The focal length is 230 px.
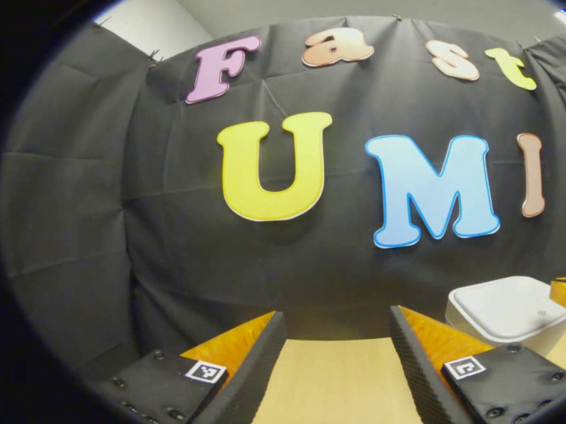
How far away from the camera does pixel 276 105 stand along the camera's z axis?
696 millimetres

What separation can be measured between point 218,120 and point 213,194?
0.304m

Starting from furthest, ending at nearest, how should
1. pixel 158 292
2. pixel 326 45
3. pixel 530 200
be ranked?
pixel 158 292, pixel 326 45, pixel 530 200

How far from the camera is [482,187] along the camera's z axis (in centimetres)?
49.8

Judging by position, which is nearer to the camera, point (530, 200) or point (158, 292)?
point (530, 200)

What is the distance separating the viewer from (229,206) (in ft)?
2.314

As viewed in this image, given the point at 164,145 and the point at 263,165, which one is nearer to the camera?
the point at 263,165

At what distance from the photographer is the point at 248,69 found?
2.421 feet

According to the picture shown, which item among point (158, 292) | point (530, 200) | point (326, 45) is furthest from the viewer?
point (158, 292)

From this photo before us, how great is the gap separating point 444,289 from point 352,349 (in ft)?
1.177

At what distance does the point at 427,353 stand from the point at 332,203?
577 millimetres

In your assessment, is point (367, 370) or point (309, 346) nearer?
point (367, 370)

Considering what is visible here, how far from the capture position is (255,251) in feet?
2.251

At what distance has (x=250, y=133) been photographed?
0.696 metres

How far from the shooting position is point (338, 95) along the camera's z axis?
0.640m

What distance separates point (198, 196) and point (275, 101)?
17.46 inches

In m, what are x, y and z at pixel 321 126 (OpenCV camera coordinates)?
(0.106, -0.295, 0.640)

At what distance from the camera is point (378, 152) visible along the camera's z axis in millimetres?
594

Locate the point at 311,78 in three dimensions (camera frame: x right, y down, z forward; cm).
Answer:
(7.0, -53.0, 66.7)

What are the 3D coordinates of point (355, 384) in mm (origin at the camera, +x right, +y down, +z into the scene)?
(149, 512, 408)

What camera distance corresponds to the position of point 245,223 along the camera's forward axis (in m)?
0.695

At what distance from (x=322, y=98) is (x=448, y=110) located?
0.431m

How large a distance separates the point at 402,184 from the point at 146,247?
0.964 metres
